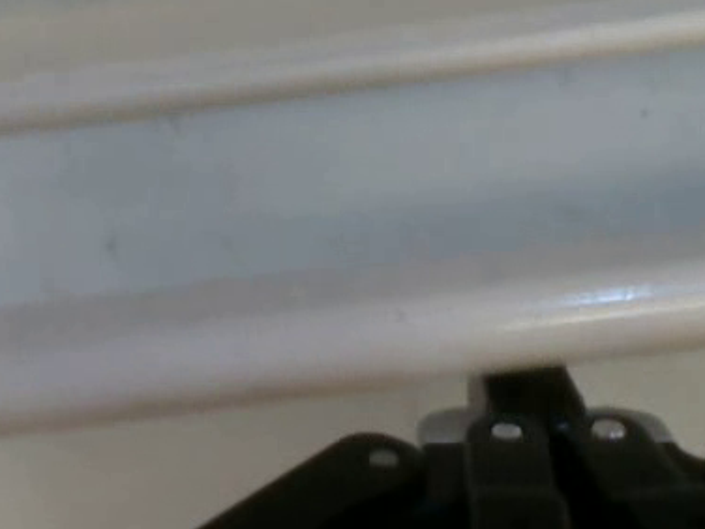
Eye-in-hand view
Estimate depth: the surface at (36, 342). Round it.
Around 17 centimetres.

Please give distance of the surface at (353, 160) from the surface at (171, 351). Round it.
Around 17 centimetres.

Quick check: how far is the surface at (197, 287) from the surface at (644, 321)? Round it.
Around 7 centimetres.

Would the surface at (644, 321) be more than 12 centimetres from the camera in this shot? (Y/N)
Y.

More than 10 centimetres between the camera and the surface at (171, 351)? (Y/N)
Y.

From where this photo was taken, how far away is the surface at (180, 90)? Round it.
Around 15 centimetres.

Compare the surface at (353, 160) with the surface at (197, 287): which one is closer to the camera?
The surface at (197, 287).

